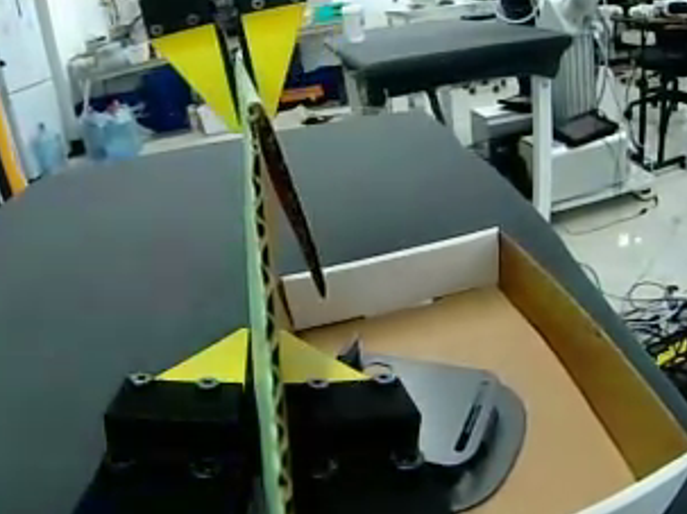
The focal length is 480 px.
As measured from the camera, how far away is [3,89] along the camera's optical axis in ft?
9.81

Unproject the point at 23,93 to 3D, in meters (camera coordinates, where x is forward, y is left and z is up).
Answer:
(3.243, 2.712, 1.303)

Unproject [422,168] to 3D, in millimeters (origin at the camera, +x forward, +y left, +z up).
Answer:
(497, -85, 91)

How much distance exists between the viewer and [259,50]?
0.442ft

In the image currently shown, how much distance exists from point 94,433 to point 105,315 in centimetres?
12.4

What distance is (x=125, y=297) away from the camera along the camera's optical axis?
13.80 inches

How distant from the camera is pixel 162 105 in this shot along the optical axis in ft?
13.55

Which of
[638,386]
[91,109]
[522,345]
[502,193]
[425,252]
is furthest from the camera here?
[91,109]

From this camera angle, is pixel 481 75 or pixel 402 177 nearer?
pixel 402 177

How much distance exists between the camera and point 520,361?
240mm

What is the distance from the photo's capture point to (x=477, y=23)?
1709 mm

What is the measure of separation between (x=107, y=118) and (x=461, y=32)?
3023 mm

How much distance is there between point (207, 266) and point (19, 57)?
419.3 centimetres

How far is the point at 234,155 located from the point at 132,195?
15.6 centimetres

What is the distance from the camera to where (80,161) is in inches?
150.21

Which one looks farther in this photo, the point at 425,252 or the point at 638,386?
the point at 425,252

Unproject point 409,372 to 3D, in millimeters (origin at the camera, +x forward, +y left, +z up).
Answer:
(204, -29, -51)

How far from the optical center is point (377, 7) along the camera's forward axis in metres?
4.23

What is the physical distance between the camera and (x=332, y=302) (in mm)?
294

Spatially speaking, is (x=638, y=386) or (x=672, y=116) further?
(x=672, y=116)

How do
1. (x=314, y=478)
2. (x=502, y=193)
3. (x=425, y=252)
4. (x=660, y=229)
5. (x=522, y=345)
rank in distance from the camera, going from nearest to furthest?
(x=314, y=478), (x=522, y=345), (x=425, y=252), (x=502, y=193), (x=660, y=229)

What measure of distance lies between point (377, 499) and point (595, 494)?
149 mm

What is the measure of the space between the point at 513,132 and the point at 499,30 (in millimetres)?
600
